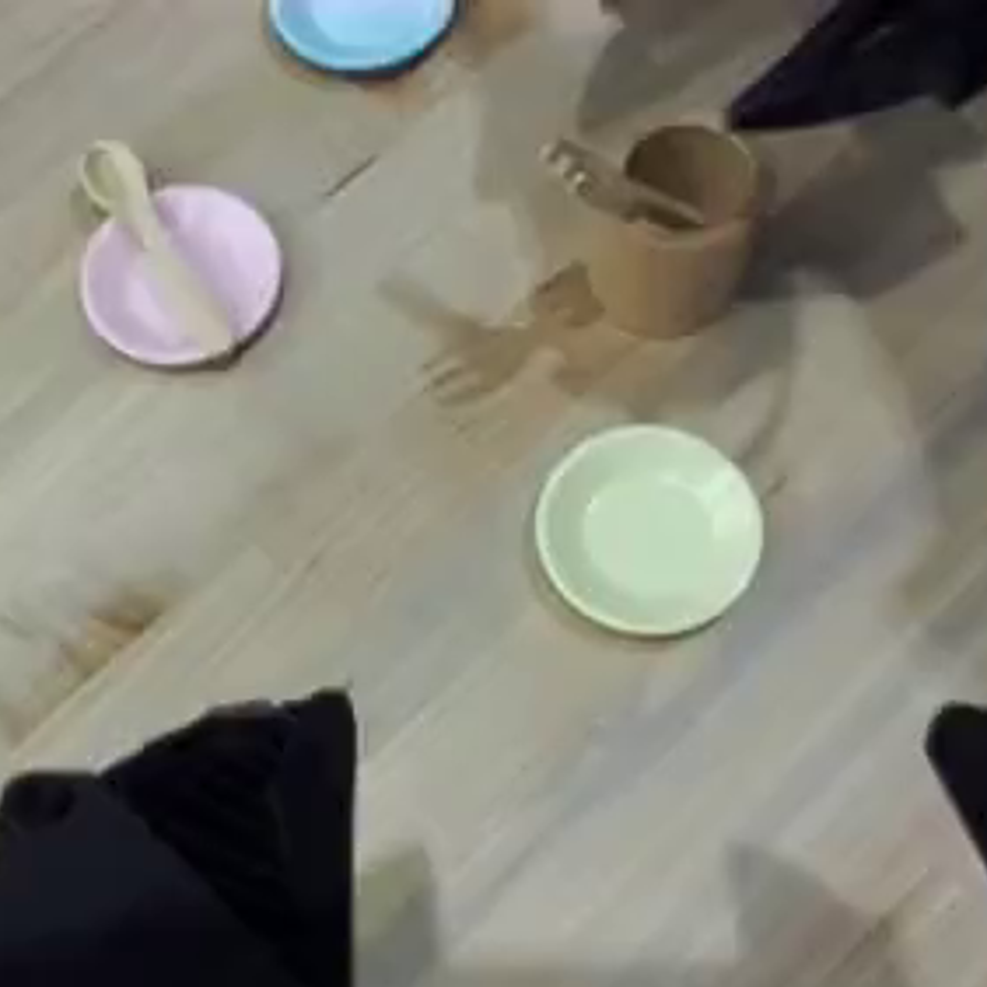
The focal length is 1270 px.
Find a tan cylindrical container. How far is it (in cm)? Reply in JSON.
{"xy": [659, 267], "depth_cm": 43.8}
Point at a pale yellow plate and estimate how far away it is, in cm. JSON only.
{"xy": [652, 519], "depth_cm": 46.0}
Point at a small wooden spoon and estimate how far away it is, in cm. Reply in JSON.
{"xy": [113, 176], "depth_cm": 51.1}
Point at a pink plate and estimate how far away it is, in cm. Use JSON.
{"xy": [222, 232], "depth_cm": 50.4}
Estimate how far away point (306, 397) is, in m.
0.49
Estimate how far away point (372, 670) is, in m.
0.46
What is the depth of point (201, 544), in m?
0.47
